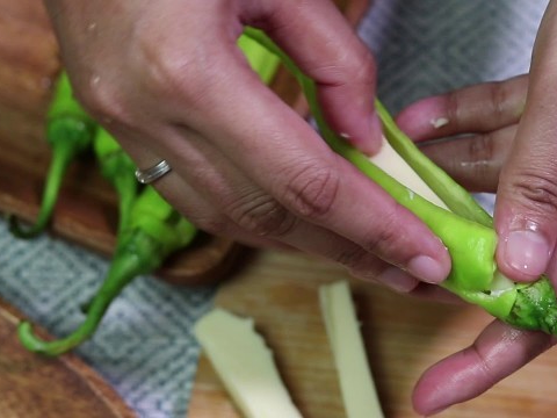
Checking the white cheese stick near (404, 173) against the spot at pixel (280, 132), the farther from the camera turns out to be the white cheese stick near (404, 173).
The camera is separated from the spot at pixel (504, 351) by 34.6 centimeters.
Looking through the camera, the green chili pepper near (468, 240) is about 32.6 centimeters away.
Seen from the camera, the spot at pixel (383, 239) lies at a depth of 31.7 centimeters.
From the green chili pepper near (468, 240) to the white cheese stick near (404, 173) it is 3.5 centimeters.
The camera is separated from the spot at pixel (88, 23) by 32.0 centimeters.
